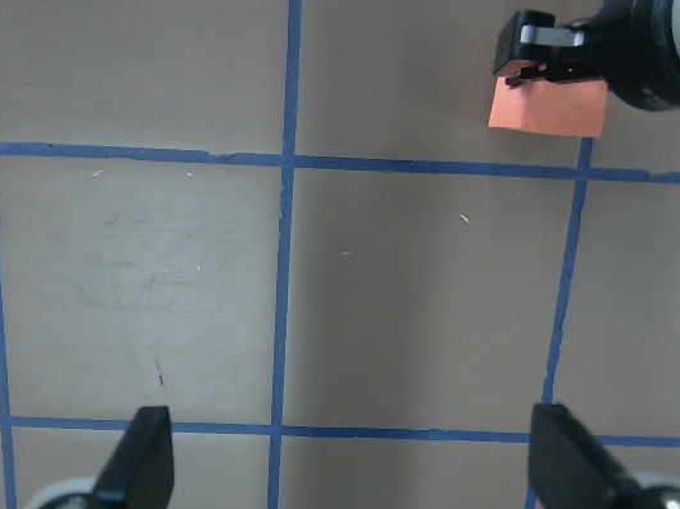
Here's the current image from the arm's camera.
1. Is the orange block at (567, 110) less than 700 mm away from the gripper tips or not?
yes
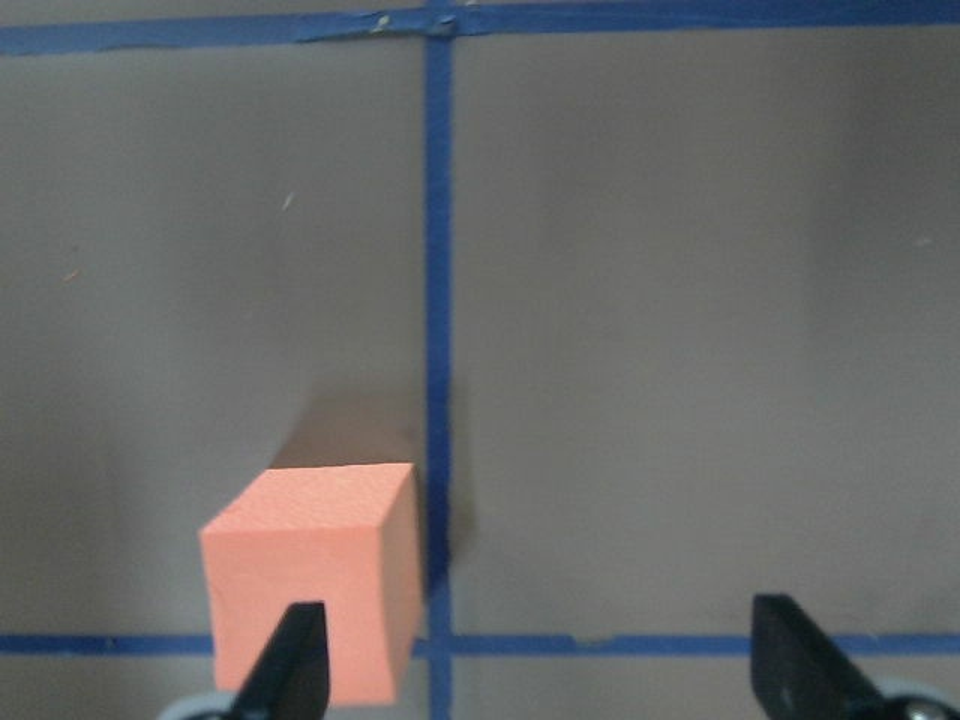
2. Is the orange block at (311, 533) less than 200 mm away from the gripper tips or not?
yes
